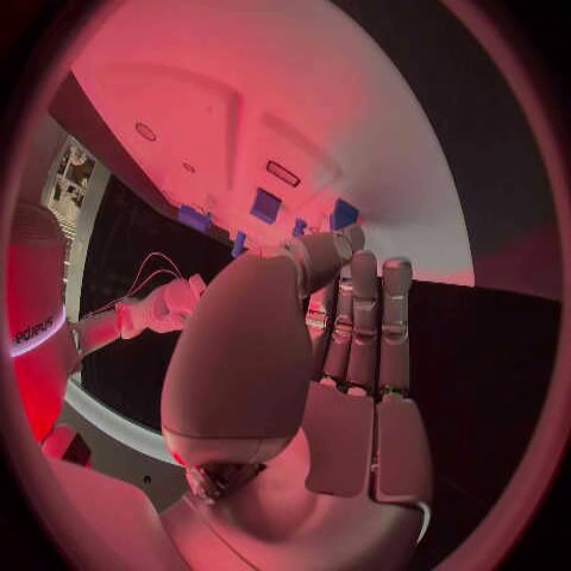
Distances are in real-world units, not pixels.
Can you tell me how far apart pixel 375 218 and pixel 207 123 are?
5.12 inches

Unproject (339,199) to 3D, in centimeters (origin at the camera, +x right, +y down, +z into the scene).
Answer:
(4.0, -5.3, 11.2)

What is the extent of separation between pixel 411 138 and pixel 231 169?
132 millimetres

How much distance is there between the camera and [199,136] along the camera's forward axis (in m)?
0.08

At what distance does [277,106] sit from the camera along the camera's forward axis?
63mm

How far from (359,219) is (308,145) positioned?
6.8 cm

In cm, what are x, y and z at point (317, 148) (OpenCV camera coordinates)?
(1.7, -6.4, 8.0)

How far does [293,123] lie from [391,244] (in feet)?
0.39

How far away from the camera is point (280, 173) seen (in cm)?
9.9

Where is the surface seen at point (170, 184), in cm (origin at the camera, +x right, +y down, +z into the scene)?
(-15.5, -10.9, 16.8)

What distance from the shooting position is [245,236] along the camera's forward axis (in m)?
0.26

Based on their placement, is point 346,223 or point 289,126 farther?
point 346,223

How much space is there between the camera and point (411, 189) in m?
0.07

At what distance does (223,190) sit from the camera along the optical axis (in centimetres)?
16.6

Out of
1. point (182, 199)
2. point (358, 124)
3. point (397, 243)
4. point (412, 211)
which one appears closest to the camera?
point (358, 124)

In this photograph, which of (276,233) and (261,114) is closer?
(261,114)

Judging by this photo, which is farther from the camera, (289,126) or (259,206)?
(259,206)

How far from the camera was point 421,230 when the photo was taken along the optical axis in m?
0.09

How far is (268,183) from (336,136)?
6.2 centimetres

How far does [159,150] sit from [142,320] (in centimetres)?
48.5

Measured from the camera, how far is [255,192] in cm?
13.3

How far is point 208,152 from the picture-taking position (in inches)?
3.92

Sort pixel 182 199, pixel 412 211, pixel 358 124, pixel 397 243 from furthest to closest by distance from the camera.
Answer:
pixel 182 199 > pixel 397 243 > pixel 412 211 > pixel 358 124
